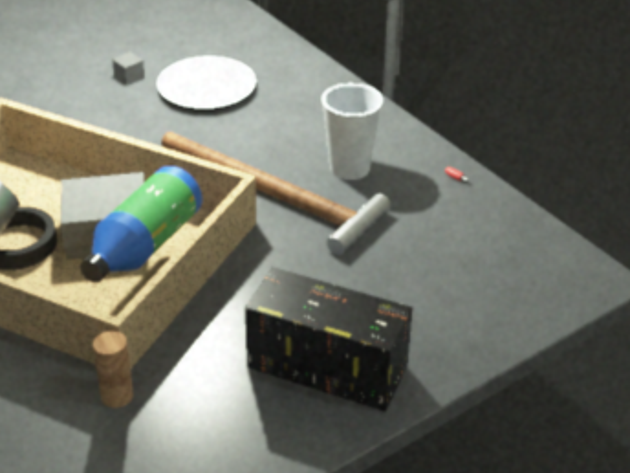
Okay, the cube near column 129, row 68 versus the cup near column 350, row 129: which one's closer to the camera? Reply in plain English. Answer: Of the cube near column 129, row 68 and the cup near column 350, row 129, the lower depth value goes to the cup.
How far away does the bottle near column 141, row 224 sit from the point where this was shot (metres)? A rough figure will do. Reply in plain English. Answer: The bottle near column 141, row 224 is at a depth of 1.2 meters.
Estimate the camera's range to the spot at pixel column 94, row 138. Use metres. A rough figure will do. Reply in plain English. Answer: The camera depth at the spot at pixel column 94, row 138 is 1.4 meters.
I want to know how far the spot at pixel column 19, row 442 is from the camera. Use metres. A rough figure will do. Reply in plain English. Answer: The distance from the camera to the spot at pixel column 19, row 442 is 1.1 meters.
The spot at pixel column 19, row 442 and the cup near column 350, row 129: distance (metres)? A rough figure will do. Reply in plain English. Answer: The cup near column 350, row 129 lies at a distance from the spot at pixel column 19, row 442 of about 0.6 meters.
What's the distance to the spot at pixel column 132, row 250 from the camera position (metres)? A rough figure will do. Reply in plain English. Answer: The depth of the spot at pixel column 132, row 250 is 1.2 meters.
